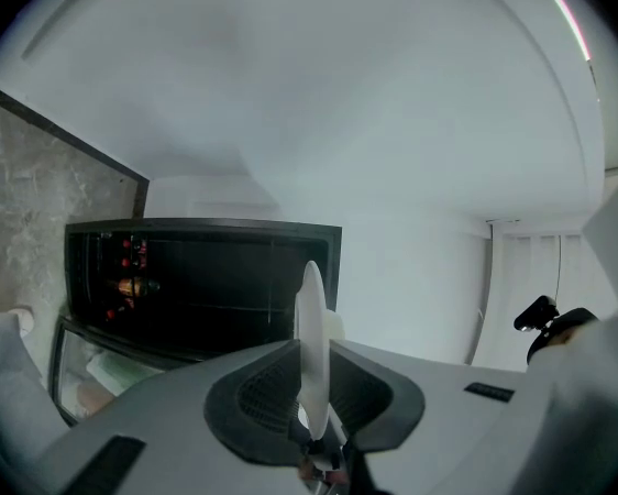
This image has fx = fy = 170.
What's the front-to-back distance from pixel (269, 117) to the fridge at (200, 286), relative to the camera? Use a full sentence. -> Behind pixel (269, 117), at a greater camera distance, sits the fridge at (200, 286), by 21.1 cm.
Would pixel (232, 263) be farther from the viewpoint than pixel (423, 304)? Return a boolean. -> false
Is it the case that pixel (322, 262) lies farther from the camera than pixel (442, 356)? Return a boolean. -> false
Am I right that pixel (359, 286) is closer to the camera than pixel (416, 134), or not? Return a boolean. -> false
